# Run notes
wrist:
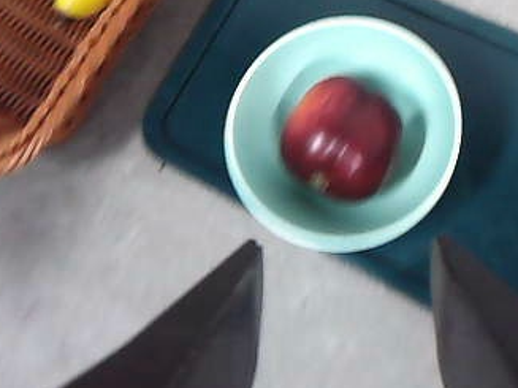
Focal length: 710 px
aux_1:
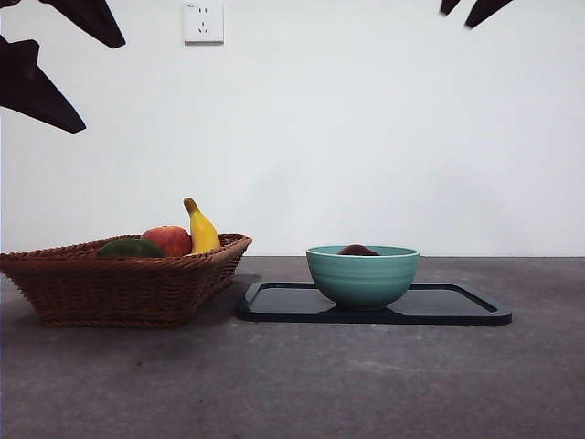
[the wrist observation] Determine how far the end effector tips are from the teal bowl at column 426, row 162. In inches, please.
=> 10 inches, roughly.
